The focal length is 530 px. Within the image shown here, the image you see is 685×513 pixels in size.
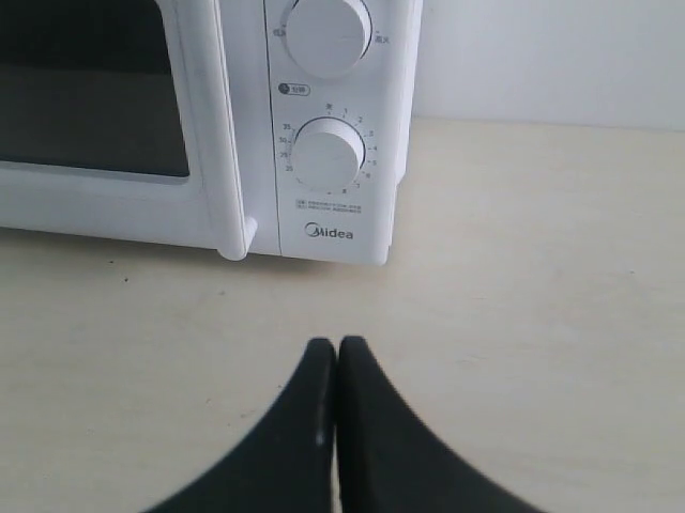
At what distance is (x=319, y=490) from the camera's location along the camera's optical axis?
6.3 centimetres

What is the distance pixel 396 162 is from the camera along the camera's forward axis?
35.0cm

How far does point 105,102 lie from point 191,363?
0.175 metres

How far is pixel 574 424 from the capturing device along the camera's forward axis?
0.301 m

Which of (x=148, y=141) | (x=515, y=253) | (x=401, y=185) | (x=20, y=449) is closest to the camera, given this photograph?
(x=20, y=449)

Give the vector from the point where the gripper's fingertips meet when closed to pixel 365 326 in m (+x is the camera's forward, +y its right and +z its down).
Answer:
(0.244, 0.017, 0.033)

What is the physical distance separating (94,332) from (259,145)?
0.169 metres

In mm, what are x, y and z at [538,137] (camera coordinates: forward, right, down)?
(614, 229, -111)

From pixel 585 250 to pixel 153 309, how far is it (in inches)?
13.45

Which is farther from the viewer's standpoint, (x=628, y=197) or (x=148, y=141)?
(x=628, y=197)

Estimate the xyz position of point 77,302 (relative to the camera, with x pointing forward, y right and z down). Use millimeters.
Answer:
(384, -190, 50)

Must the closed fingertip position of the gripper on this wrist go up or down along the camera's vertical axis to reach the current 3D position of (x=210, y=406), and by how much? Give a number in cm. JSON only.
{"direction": "down", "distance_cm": 7.0}

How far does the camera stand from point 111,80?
1.075 feet

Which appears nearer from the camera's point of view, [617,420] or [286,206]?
[617,420]

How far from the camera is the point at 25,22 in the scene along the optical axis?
312 millimetres

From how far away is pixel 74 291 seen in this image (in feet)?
1.294

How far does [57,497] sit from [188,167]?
194 mm

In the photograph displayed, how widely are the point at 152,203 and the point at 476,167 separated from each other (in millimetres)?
335

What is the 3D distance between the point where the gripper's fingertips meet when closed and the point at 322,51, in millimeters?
217

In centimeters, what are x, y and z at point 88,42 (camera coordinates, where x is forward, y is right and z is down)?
(31.4, -14.9, -11.3)

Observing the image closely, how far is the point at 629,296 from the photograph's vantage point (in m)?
0.390

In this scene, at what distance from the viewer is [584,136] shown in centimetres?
61.7

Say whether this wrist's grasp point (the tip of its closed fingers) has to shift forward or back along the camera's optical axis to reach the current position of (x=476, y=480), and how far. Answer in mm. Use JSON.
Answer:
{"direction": "back", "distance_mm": 55}

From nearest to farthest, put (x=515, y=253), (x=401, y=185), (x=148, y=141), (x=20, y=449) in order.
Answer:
(x=20, y=449)
(x=148, y=141)
(x=515, y=253)
(x=401, y=185)

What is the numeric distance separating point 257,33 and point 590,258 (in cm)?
30.8

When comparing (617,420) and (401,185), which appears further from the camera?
(401,185)

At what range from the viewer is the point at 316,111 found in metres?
0.324
